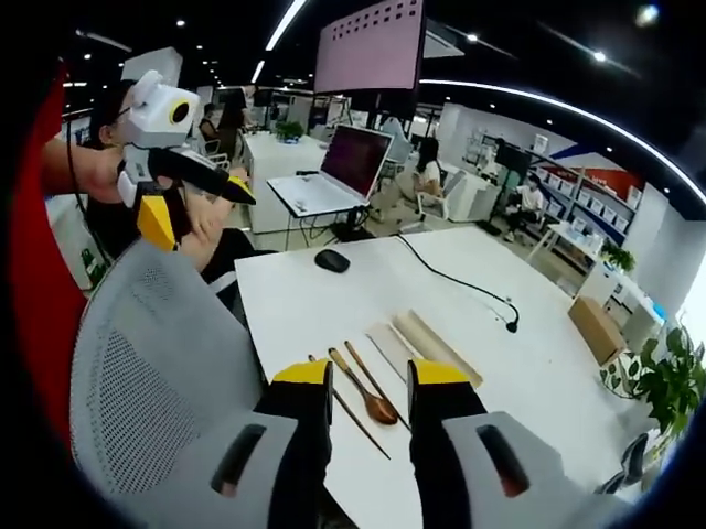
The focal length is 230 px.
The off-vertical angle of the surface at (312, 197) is 87°.
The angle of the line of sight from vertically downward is 56°.
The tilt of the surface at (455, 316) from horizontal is 0°.
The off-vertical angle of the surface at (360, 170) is 14°.
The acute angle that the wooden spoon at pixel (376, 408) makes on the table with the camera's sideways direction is 50°.
